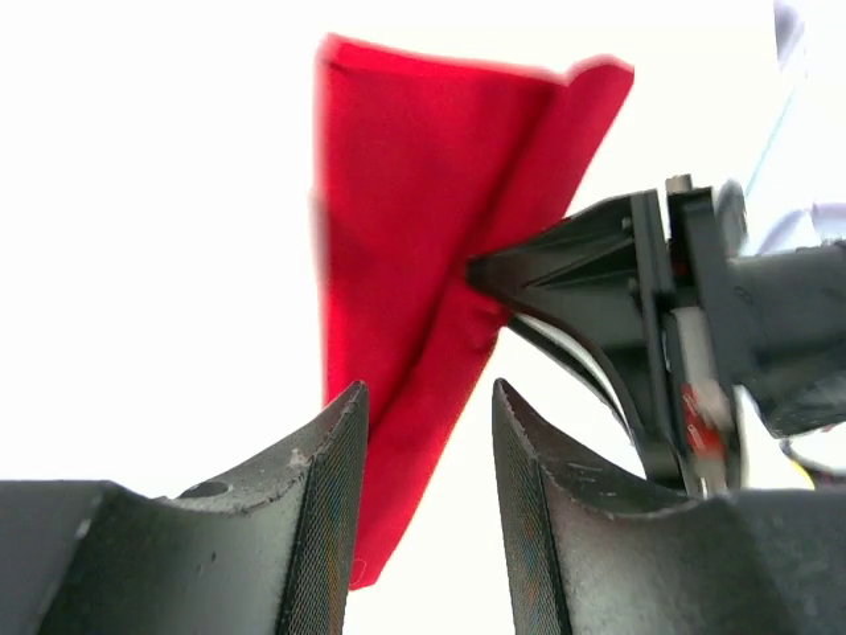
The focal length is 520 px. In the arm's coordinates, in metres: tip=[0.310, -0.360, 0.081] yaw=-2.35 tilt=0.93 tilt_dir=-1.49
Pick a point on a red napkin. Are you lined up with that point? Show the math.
Red napkin: pixel (451, 159)
Where the gripper would land if lowered straight down: (302, 339)
Error right in the picture ≈ 0.070 m
Error up in the picture ≈ 0.068 m
Picture right, in the arm's axes = (cos(yaw), sin(yaw)) = (cos(-2.35), sin(-2.35)) = (-0.703, -0.711)
Picture up, in the arm's axes = (-sin(yaw), cos(yaw)) = (0.711, -0.703)
Move = error right * picture right + error up * picture up = 0.070 * (-0.703, -0.711) + 0.068 * (0.711, -0.703) = (-0.001, -0.098) m
Goal = tip + move = (0.310, -0.360) + (-0.001, -0.098) = (0.309, -0.458) m
Distance to move = sqrt((-0.001)^2 + (-0.098)^2) = 0.098 m
Lined up (within 0.02 m)? 0.098 >= 0.02, so no
